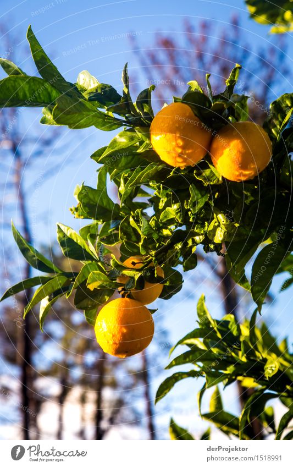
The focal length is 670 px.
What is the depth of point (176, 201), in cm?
82.4
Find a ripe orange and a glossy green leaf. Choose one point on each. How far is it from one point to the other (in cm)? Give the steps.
Ripe orange: pixel (179, 136), depth: about 73.8 cm
Glossy green leaf: pixel (49, 67), depth: about 77.8 cm
Difference across the image: about 17.1 cm
Depth difference = 77.8 - 73.8 = 4.0 cm
Straight-line distance = sqrt(difference across the image^2 + depth difference^2) = sqrt(17.1^2 + 4.0^2) = 17.6 cm
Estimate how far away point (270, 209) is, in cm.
82.7
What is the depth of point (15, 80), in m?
0.768
